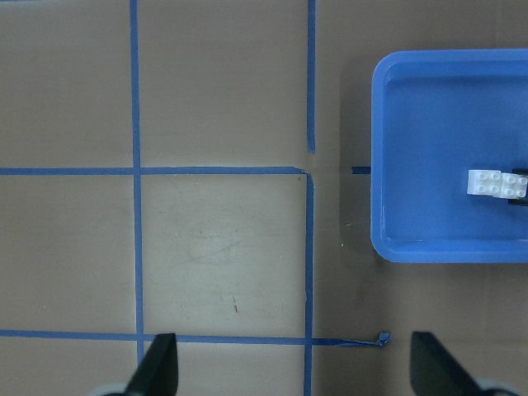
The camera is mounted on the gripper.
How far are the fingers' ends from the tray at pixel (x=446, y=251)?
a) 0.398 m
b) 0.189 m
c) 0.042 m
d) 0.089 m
a
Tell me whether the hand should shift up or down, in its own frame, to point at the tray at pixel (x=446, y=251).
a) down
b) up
a
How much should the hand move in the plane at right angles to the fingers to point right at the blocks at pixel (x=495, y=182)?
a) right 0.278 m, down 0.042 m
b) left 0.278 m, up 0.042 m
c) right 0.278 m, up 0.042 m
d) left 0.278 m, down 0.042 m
c
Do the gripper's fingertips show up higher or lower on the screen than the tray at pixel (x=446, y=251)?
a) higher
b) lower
b
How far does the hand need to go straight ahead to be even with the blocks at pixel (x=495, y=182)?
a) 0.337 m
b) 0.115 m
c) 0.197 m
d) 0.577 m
a
